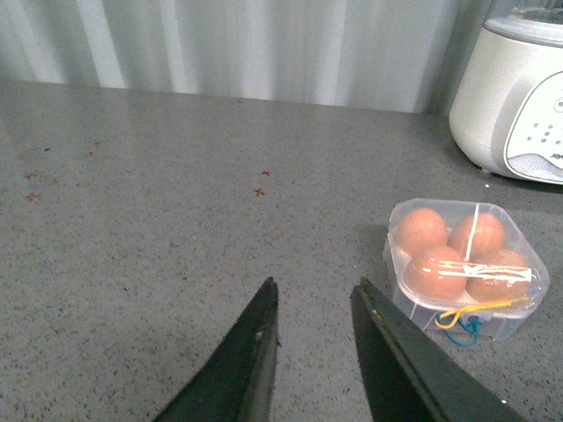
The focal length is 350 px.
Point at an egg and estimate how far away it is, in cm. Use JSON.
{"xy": [420, 230], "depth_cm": 27.8}
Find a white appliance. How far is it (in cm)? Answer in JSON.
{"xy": [507, 109], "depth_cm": 41.2}
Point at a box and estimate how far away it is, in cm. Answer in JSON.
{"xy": [479, 255], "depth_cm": 27.1}
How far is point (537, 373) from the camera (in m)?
0.24
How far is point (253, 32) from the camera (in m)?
0.64
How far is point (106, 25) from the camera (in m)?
0.66
